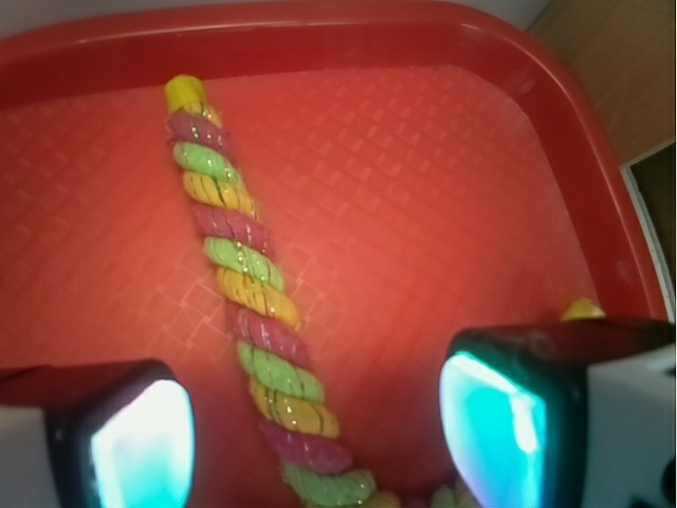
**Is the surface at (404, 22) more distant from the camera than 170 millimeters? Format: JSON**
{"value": false}

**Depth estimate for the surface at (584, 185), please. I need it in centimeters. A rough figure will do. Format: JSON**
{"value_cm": 12}

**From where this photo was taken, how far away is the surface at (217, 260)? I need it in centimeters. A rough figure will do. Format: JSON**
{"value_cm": 10}

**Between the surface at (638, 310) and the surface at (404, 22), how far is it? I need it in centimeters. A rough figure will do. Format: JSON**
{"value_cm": 13}

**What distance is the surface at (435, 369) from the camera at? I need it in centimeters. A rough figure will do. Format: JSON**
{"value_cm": 11}

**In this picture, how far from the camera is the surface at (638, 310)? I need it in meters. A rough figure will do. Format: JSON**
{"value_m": 0.11}

